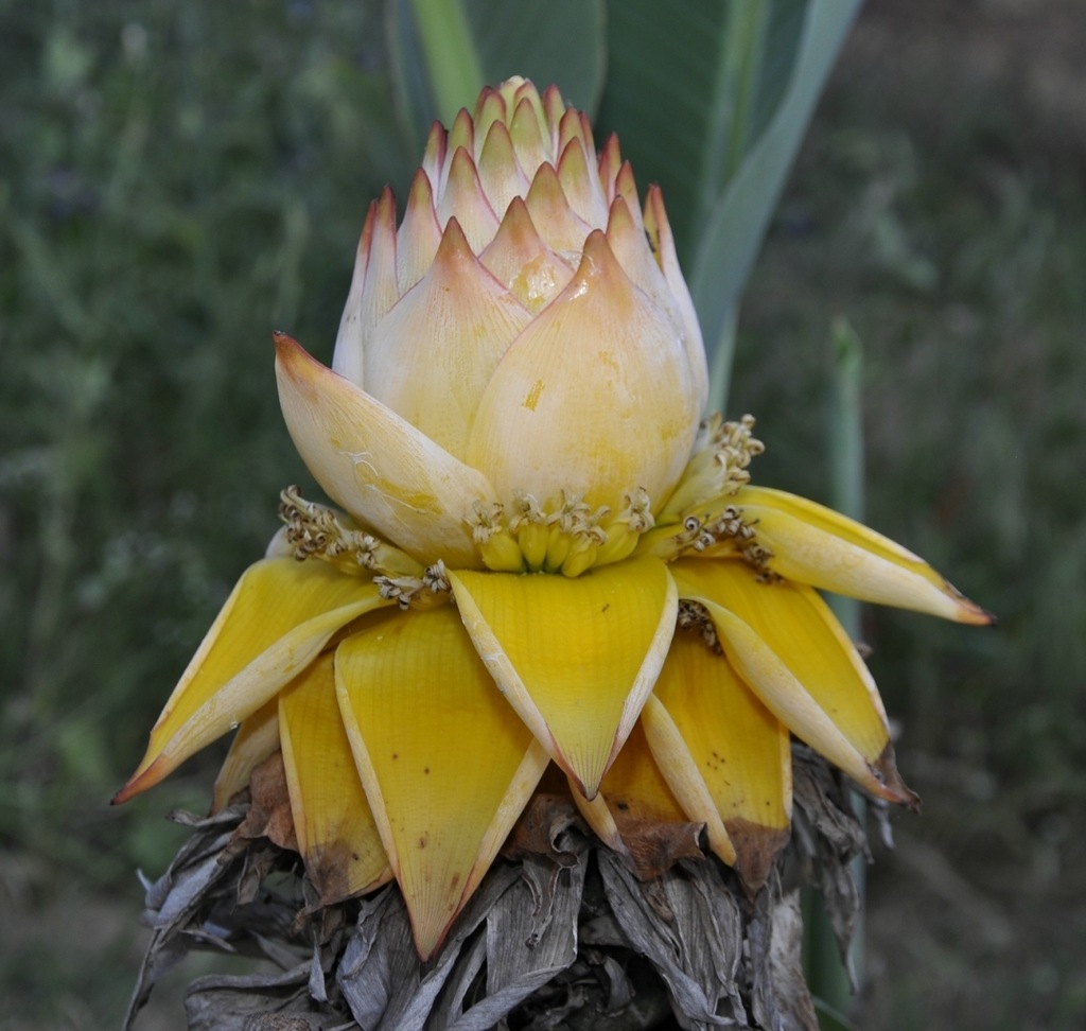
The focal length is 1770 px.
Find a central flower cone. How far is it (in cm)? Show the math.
Location: (532, 548)
Edge pixels: (441, 940), (519, 80)
Size in pixels = sqrt((519 - 441)^2 + (940 - 80)^2) = 864 px
True size ≈ 20.0 cm
Distance from the camera = focal length * true size / size in pixels = 1770 * 20.0 / 864 = 41.0 cm
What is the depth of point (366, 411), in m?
0.394
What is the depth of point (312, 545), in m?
0.426
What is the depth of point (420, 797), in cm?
39.0
